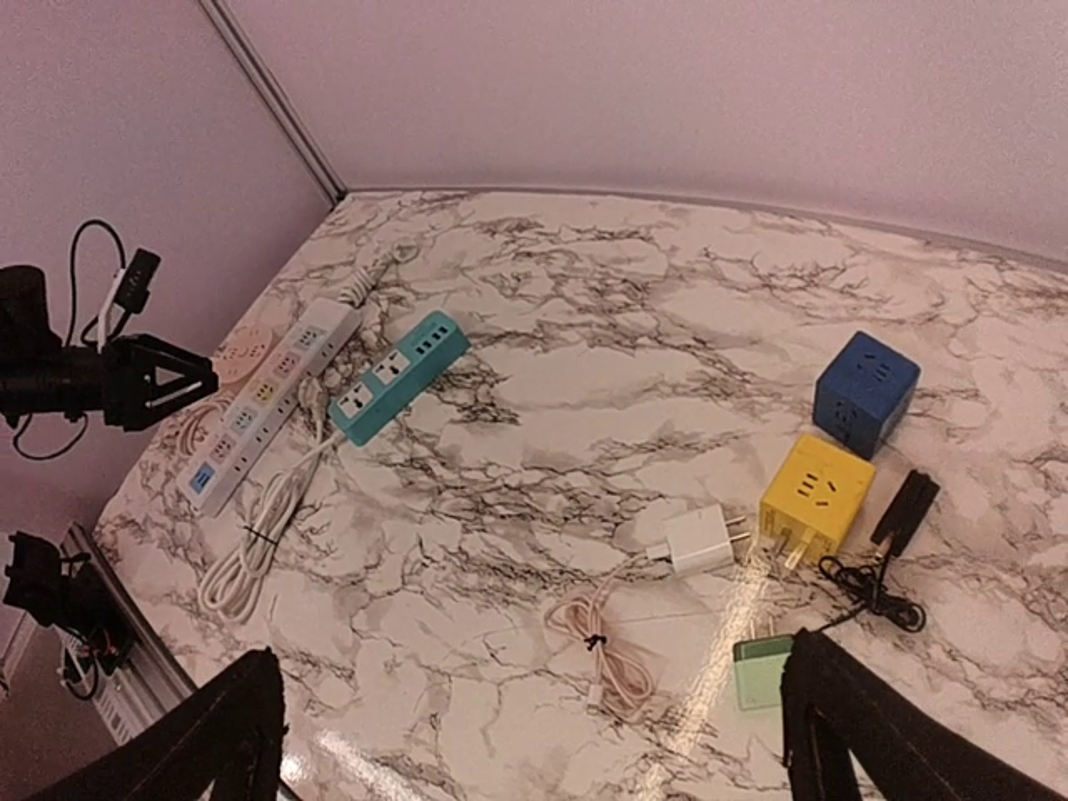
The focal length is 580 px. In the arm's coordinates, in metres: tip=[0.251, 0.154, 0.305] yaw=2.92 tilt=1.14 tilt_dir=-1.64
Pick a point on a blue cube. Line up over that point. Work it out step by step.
Blue cube: at (866, 389)
Going straight down, the gripper lands at: (673, 744)
Offset right in the image ≈ 0.173 m
Offset up in the image ≈ 0.199 m
Image right, in the arm's axes = (cos(yaw), sin(yaw)) = (cos(2.92), sin(2.92)) = (-0.976, 0.220)
Image up, in the arm's axes = (-sin(yaw), cos(yaw)) = (-0.220, -0.976)
Move = offset right · image right + offset up · image up = 0.173 · (-0.976, 0.220) + 0.199 · (-0.220, -0.976) = (-0.213, -0.156) m
New position = tip + move = (0.251, 0.154) + (-0.213, -0.156) = (0.038, -0.002) m
Length of the move = √((-0.213)² + (-0.156)²) = 0.264 m
Already lined up (within 0.02 m)? 0.264 ≥ 0.02, so no
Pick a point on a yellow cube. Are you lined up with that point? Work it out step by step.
Yellow cube: at (818, 491)
Going straight down, the gripper lands at: (673, 744)
Offset right in the image ≈ 0.116 m
Offset up in the image ≈ 0.134 m
Image right, in the arm's axes = (cos(yaw), sin(yaw)) = (cos(2.92), sin(2.92)) = (-0.976, 0.220)
Image up, in the arm's axes = (-sin(yaw), cos(yaw)) = (-0.220, -0.976)
Move = offset right · image right + offset up · image up = 0.116 · (-0.976, 0.220) + 0.134 · (-0.220, -0.976) = (-0.143, -0.105) m
New position = tip + move = (0.251, 0.154) + (-0.143, -0.105) = (0.108, 0.049) m
Length of the move = √((-0.143)² + (-0.105)²) = 0.177 m
Lined up (within 0.02 m)? 0.177 ≥ 0.02, so no
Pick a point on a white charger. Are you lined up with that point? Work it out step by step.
White charger: at (693, 541)
Going straight down, the gripper lands at: (673, 744)
Offset right in the image ≈ 0.031 m
Offset up in the image ≈ 0.132 m
Image right, in the arm's axes = (cos(yaw), sin(yaw)) = (cos(2.92), sin(2.92)) = (-0.976, 0.220)
Image up, in the arm's axes = (-sin(yaw), cos(yaw)) = (-0.220, -0.976)
Move = offset right · image right + offset up · image up = 0.031 · (-0.976, 0.220) + 0.132 · (-0.220, -0.976) = (-0.059, -0.122) m
New position = tip + move = (0.251, 0.154) + (-0.059, -0.122) = (0.192, 0.032) m
Length of the move = √((-0.059)² + (-0.122)²) = 0.136 m
Lined up (within 0.02 m)? 0.136 ≥ 0.02, so no
